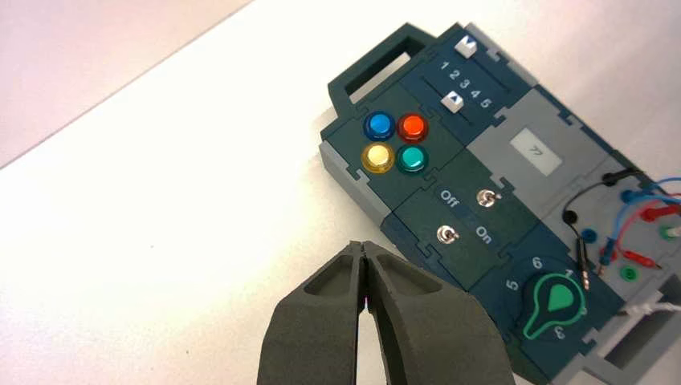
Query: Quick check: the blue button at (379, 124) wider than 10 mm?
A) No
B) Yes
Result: B
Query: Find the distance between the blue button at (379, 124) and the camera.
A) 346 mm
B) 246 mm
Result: A
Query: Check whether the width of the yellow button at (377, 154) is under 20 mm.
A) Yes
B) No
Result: B
